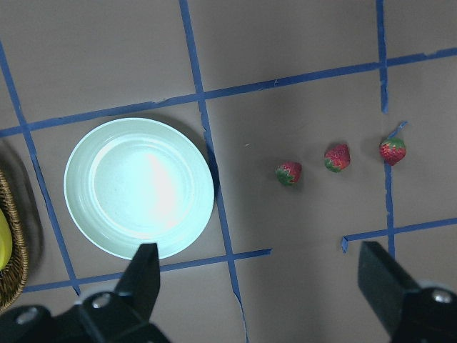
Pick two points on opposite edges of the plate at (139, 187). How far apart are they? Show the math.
Physical span: about 19.7 cm
Edges: (64, 190), (213, 186)
Apparent span = sqrt((213 - 64)^2 + (190 - 186)^2) = 149 px
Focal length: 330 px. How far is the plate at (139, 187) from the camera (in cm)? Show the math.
Depth = focal length * physical span / apparent span = 330 * 19.7 / 149 = 43.6 cm
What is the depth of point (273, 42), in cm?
41.7
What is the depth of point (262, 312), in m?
0.52
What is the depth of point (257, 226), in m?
0.48
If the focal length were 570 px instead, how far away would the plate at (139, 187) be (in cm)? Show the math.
Depth = focal length * physical span / apparent span = 570 * 19.7 / 149 = 75.4 cm
